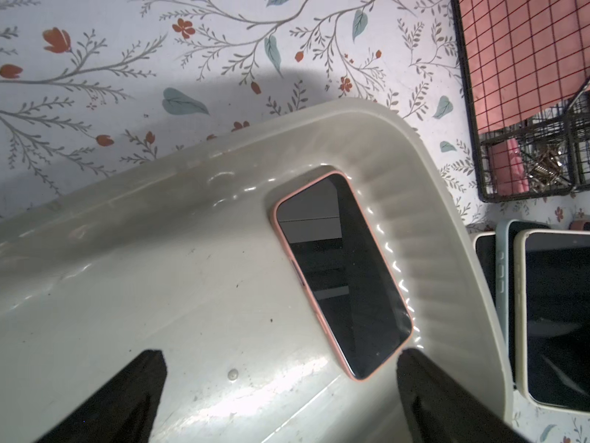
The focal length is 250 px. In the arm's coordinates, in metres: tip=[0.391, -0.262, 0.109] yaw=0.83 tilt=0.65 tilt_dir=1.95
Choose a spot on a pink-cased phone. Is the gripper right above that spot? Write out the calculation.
Pink-cased phone: at (335, 172)
Going straight down, the gripper lands at: (238, 310)
Error right in the image ≈ 0.076 m
Error up in the image ≈ 0.098 m
Image right, in the arm's axes = (cos(yaw), sin(yaw)) = (cos(0.83), sin(0.83)) = (0.675, 0.738)
Image up, in the arm's axes = (-sin(yaw), cos(yaw)) = (-0.738, 0.675)
Move = error right × image right + error up × image up = 0.076 × (0.675, 0.738) + 0.098 × (-0.738, 0.675) = (-0.021, 0.122) m
New position = tip + move = (0.391, -0.262) + (-0.021, 0.122) = (0.370, -0.140) m
Length of the move = √((-0.021)² + 0.122²) = 0.124 m
Lined up (within 0.02 m)? 0.124 ≥ 0.02, so no
